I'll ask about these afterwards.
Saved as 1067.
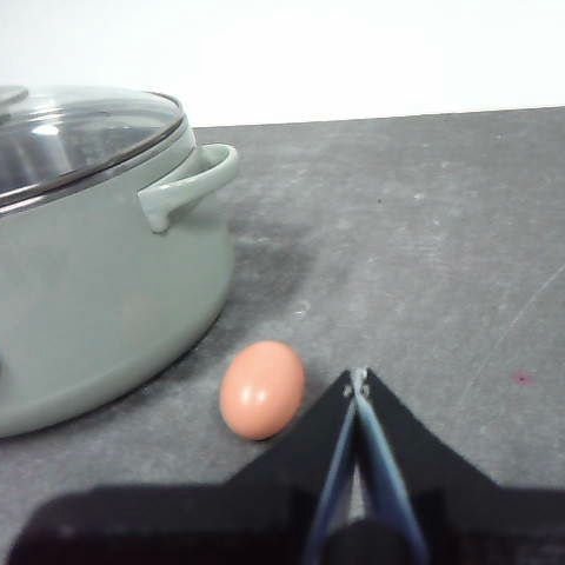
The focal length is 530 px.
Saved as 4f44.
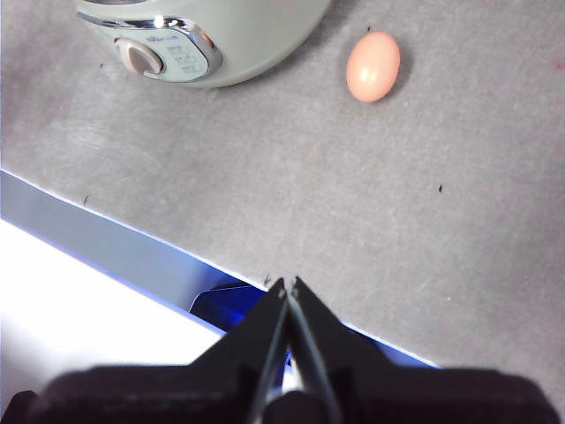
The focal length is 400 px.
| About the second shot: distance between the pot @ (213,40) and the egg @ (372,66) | 12.8 cm |
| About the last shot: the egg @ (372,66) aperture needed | 4.2 cm |
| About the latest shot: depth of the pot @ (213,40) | 31.1 cm |
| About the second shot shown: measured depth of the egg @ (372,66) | 32.1 cm |
